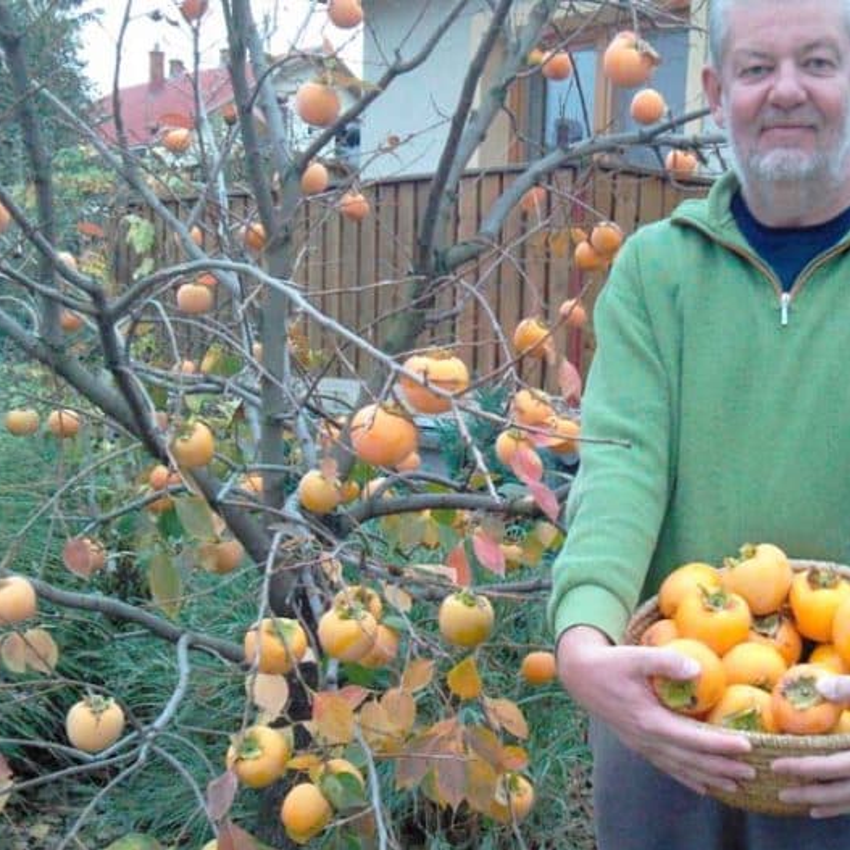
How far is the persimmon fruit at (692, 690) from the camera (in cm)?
133.2
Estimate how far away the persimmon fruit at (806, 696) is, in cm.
127.1
